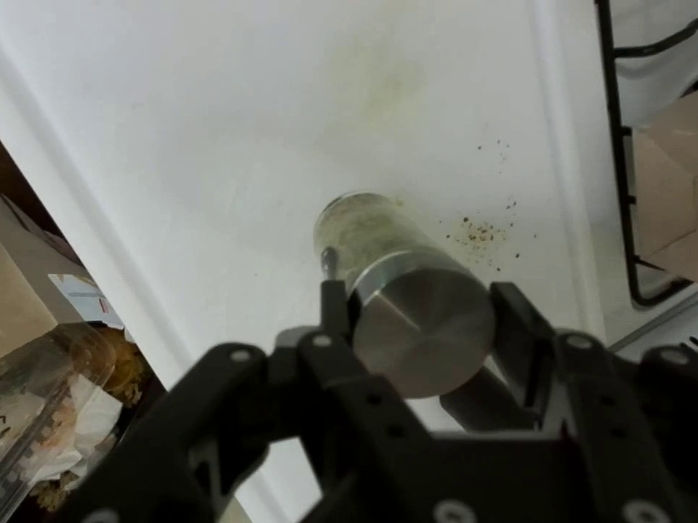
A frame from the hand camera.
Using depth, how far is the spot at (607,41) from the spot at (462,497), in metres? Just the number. 0.384
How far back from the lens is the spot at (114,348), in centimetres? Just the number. 48.8
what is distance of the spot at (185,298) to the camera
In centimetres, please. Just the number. 27.0
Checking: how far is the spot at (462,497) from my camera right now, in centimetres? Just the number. 7.4
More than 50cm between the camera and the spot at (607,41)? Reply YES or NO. NO.
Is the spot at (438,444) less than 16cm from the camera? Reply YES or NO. YES.
